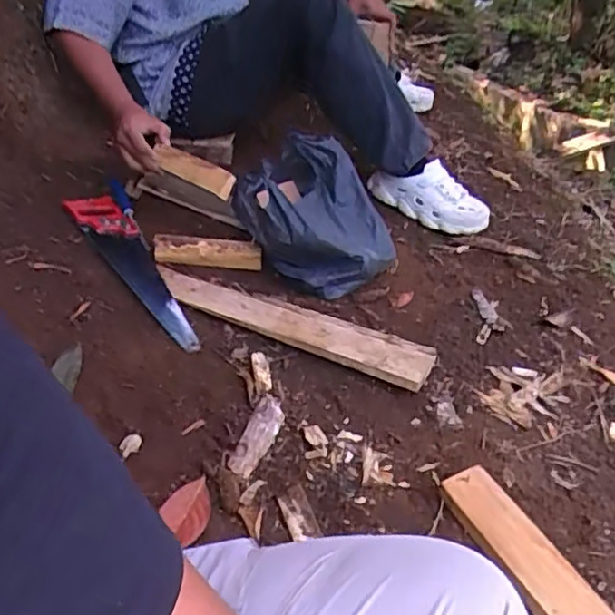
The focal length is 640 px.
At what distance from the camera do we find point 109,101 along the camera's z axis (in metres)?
1.22

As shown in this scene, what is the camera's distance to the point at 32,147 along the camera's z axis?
1344mm

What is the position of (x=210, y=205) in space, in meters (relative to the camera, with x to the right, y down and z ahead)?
(-0.191, -0.201, 1.270)

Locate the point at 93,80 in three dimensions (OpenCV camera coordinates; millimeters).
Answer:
(-406, -432, 1223)

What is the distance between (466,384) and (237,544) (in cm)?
52.5

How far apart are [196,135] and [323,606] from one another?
1247 millimetres

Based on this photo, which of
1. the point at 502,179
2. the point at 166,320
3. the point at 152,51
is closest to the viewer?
the point at 166,320

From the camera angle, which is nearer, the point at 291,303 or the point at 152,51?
the point at 291,303

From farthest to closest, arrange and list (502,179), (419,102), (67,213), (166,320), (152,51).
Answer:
(419,102) → (502,179) → (152,51) → (67,213) → (166,320)

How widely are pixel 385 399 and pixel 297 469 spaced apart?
0.545 ft

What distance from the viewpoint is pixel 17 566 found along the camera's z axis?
24.8 centimetres

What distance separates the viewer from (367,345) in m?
0.93

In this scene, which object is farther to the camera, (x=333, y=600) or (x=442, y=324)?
(x=442, y=324)

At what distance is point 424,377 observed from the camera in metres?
0.90

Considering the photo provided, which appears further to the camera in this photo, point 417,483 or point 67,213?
point 67,213

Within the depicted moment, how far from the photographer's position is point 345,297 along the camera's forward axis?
3.576 feet

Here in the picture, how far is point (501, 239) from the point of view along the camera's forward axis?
1318 millimetres

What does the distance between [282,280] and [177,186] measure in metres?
0.34

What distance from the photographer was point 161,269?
115.1 centimetres

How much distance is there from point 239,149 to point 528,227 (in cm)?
68.1

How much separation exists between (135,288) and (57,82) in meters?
0.66

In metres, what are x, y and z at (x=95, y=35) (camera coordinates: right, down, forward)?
(-0.402, -0.516, 1.221)

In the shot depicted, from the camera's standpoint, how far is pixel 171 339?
1.00 metres
